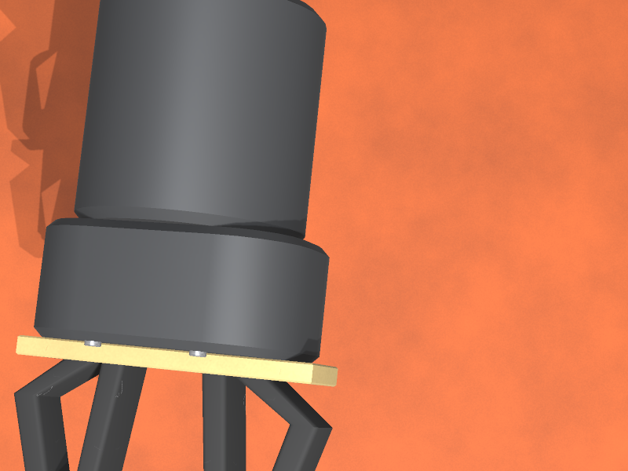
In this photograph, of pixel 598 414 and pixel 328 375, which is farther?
pixel 598 414

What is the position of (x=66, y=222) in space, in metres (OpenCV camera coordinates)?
(-0.074, -0.004, 0.396)

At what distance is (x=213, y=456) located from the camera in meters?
0.39

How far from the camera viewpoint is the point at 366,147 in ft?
2.41

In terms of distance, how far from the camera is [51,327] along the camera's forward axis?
1.285ft

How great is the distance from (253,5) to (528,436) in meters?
0.40

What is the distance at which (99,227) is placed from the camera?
390mm

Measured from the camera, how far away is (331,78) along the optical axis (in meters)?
0.74

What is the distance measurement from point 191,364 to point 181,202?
5.0cm

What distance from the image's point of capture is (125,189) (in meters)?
0.38

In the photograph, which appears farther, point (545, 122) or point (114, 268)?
point (545, 122)

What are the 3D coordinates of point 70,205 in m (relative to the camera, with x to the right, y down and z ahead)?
(-0.133, -0.016, 0.724)

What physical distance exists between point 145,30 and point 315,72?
5.4cm

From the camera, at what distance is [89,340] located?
38.8cm

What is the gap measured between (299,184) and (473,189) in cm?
34.9

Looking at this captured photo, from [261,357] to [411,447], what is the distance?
1.160 feet

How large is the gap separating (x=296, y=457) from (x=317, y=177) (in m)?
0.36

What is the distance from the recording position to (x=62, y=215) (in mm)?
723

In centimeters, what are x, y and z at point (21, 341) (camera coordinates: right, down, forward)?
(-9.1, 3.3, 41.3)

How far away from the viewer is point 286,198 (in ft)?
1.29
